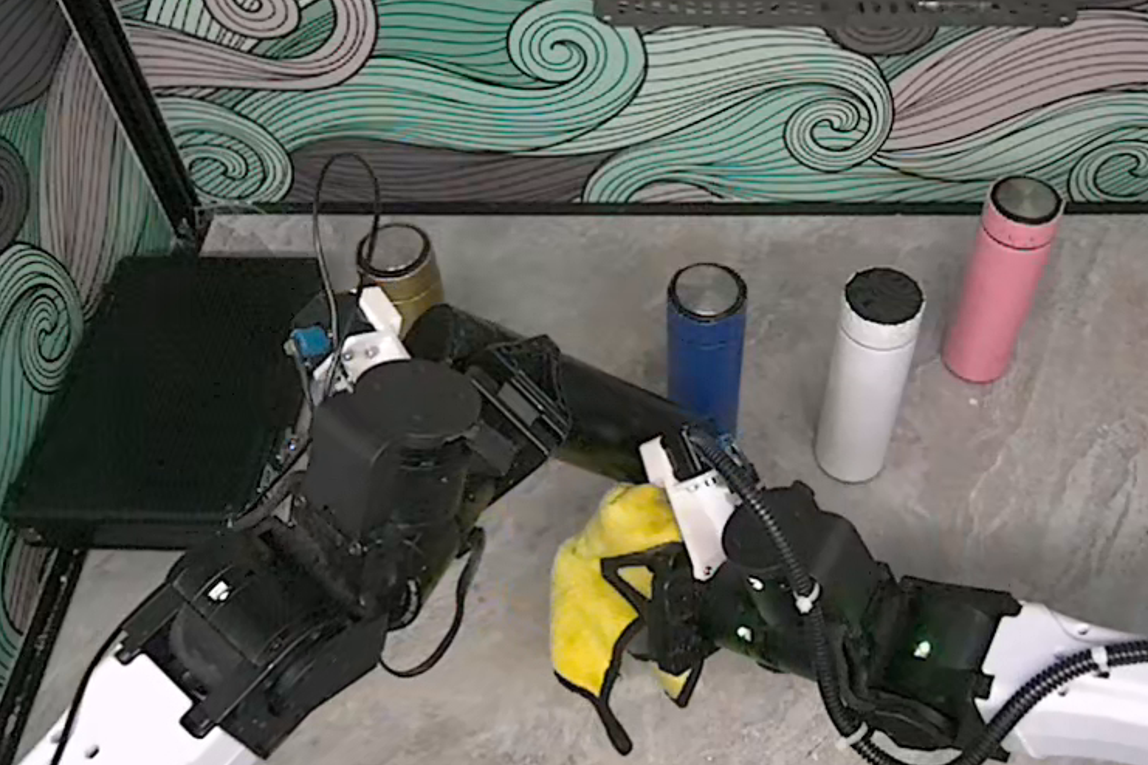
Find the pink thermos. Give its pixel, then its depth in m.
(1000, 285), 0.997 m
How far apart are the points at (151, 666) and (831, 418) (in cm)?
61.1
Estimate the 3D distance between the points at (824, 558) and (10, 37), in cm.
83.4
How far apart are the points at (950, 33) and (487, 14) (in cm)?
45.9
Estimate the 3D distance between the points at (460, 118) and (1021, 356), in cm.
63.2
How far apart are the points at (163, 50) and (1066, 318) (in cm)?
94.6
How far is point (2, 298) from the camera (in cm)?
95.5
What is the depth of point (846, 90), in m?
1.180
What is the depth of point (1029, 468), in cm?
102.8
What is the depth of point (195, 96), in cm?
116.5
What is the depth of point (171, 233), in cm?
126.1
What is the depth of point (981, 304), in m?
1.002
